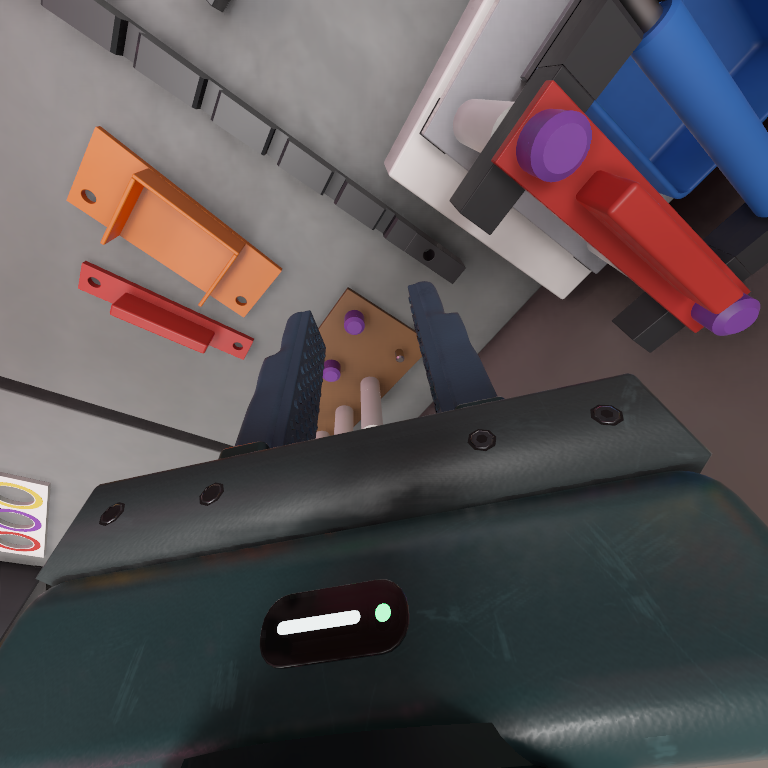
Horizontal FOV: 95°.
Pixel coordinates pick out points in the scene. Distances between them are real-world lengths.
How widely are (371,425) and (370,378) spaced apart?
0.07 meters

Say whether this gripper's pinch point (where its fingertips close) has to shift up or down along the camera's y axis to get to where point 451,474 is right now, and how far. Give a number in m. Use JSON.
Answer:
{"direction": "down", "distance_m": 0.043}

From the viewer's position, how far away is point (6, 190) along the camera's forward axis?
26.6cm

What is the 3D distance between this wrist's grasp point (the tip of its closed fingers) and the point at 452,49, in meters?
0.18

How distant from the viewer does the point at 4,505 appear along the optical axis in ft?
1.67

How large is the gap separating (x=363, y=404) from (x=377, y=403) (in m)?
0.01

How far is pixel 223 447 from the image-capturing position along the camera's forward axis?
0.48 metres

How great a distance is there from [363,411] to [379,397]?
2.8cm

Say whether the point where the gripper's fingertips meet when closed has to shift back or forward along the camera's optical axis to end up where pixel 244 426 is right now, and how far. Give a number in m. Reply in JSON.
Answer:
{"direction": "back", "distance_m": 0.052}

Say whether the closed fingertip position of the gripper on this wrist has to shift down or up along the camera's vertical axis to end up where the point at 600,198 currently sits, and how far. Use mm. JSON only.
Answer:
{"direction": "up", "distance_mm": 39}

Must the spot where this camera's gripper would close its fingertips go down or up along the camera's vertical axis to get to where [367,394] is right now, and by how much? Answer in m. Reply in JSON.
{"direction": "down", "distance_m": 0.040}

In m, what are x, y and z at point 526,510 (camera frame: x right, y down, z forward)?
(0.020, 0.018, 0.049)

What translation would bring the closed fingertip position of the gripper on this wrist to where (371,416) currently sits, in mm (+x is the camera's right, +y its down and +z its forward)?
(-4, 61, 200)

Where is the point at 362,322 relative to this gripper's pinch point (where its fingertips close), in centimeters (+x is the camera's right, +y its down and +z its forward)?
(-1.2, -3.1, 18.6)

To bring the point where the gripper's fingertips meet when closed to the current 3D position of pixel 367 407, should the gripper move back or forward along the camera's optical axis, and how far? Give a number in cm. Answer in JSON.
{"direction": "forward", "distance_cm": 21.0}

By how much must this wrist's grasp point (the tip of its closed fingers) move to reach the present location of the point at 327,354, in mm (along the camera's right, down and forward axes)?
(-52, -3, 225)

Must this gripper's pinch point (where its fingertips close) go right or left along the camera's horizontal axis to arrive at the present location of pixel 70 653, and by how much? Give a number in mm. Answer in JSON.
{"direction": "left", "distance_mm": 35}

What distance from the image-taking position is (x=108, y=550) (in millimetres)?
61

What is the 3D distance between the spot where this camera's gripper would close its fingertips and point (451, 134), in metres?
0.14

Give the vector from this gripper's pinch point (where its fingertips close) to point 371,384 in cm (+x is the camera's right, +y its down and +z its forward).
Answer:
(-0.6, 2.9, 23.8)
